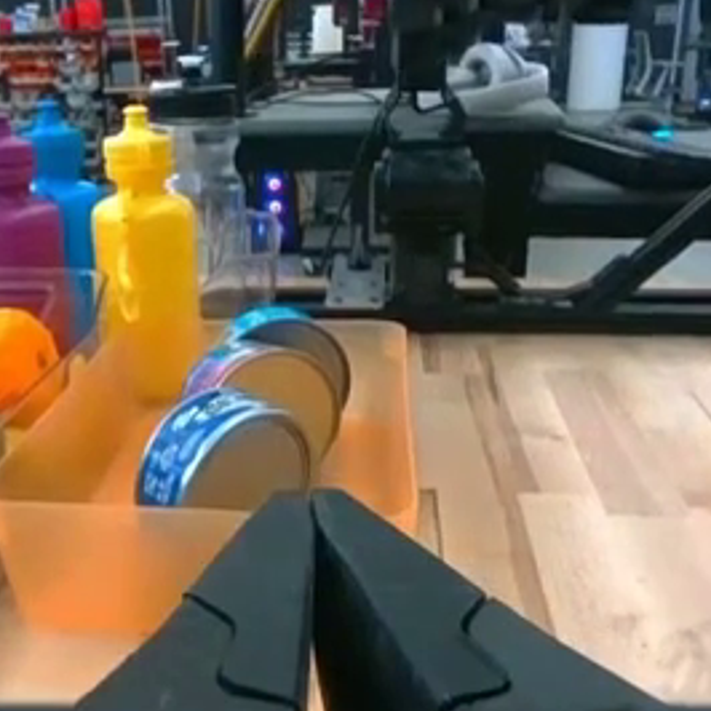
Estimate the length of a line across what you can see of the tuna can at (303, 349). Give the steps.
Physical span ≈ 7.6 cm
Opposite edges: (246, 312), (351, 380)
Span in the image = √((351 - 246)² + (380 - 312)²) = 125 px
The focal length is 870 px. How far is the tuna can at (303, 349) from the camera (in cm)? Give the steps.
Depth = focal length × physical span / span in the image = 870 × 7.6 / 125 = 52.9 cm
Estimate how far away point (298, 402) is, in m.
0.47
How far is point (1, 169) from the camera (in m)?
0.58
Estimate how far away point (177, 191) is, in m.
0.64
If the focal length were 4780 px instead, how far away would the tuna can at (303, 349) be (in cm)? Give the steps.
Depth = focal length × physical span / span in the image = 4780 × 7.6 / 125 = 290.6 cm
